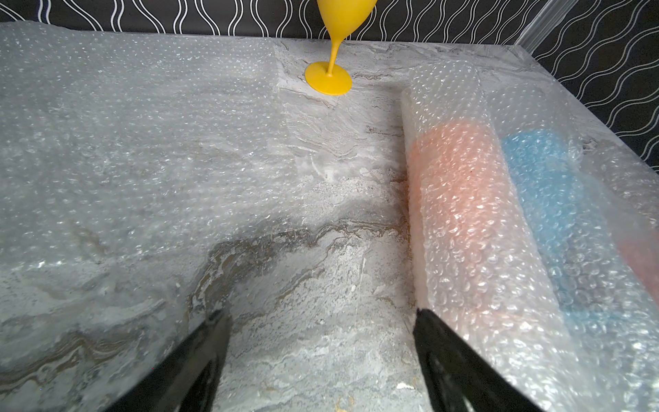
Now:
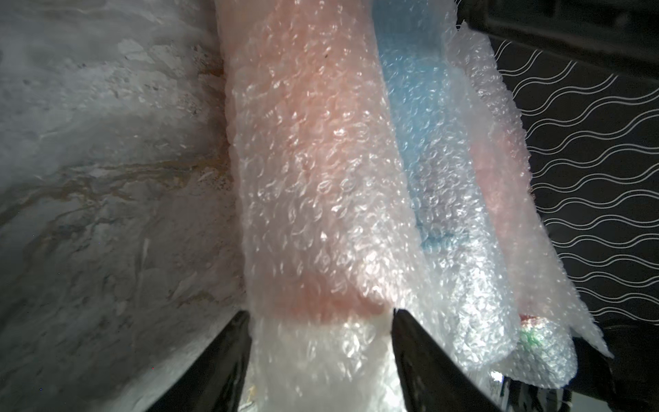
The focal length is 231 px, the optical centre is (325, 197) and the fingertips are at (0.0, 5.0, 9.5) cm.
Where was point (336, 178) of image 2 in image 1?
[478, 229]
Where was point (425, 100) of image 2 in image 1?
[555, 196]
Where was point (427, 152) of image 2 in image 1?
[562, 233]
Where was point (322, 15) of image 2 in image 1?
[468, 154]
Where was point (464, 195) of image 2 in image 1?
[609, 269]
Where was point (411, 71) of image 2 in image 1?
[540, 178]
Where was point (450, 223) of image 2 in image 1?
[596, 292]
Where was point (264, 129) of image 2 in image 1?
[436, 204]
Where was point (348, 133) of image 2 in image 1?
[485, 207]
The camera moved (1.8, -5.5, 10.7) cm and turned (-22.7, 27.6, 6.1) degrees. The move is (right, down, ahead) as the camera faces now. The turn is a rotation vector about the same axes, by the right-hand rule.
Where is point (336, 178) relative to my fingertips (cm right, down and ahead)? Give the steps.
Same point in image 1: (478, 229)
Lens distortion: small, but non-square pixels can throw off triangulation
Depth by eye ≈ 10.9 cm
Right of the camera = (x - centre x) · depth / focal length = (336 - 325) · 10.9 / 231 = 0.5 cm
Down from the camera = (y - centre y) · depth / focal length = (178 - 197) · 10.9 / 231 = -0.9 cm
From the fingertips = (right, down, depth) - fingertips = (0.5, -0.9, 10.9) - (0.0, 5.0, 9.5) = (0.5, -5.9, 1.4) cm
Would the fingertips close on that exact spot? no
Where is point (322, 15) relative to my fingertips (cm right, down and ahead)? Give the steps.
Same point in image 1: (468, 154)
Lens distortion: small, but non-square pixels can throw off triangulation
Depth by eye ≈ 12.0 cm
Right of the camera ≈ -0.1 cm
Down from the camera ≈ -8.9 cm
From the fingertips = (right, down, depth) - fingertips = (-0.1, -8.9, 12.0) - (0.0, 5.0, 9.5) = (-0.1, -13.9, 2.5) cm
Would the fingertips close on that exact spot? no
